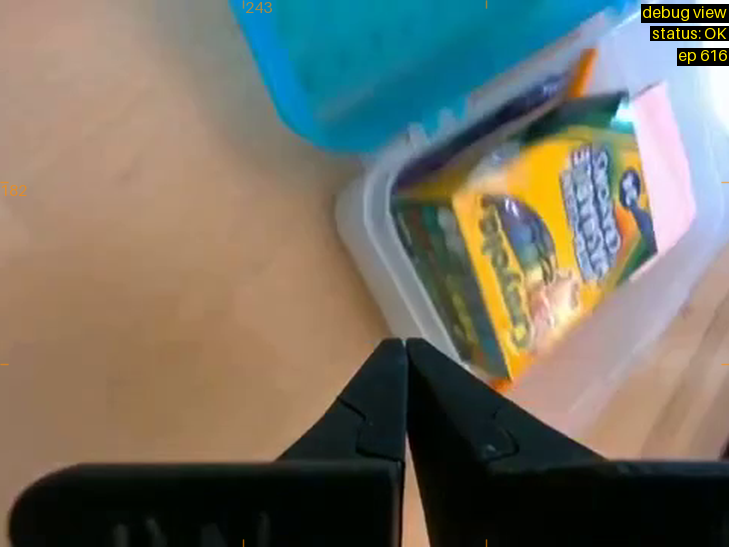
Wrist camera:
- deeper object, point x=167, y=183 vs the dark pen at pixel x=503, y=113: dark pen at pixel x=503, y=113
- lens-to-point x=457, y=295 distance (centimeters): 16.7
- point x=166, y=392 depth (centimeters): 14.6
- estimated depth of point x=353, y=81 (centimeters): 17.4
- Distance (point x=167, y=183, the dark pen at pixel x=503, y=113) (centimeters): 14.3
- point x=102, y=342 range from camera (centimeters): 13.6
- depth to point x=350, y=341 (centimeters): 18.2
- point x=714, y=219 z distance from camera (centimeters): 34.6
